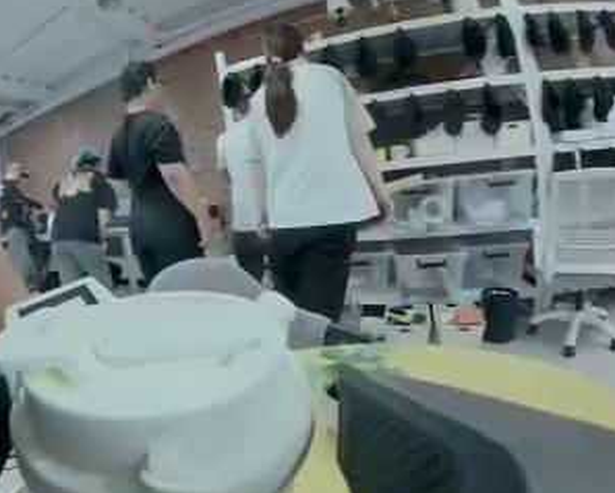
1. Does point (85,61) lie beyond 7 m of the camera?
No
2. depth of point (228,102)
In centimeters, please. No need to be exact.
206 cm
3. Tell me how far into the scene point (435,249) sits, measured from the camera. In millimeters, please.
2089 mm
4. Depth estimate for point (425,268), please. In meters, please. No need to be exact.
2.08 m
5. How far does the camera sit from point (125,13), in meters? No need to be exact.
2.19 m
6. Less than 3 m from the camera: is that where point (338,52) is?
Yes
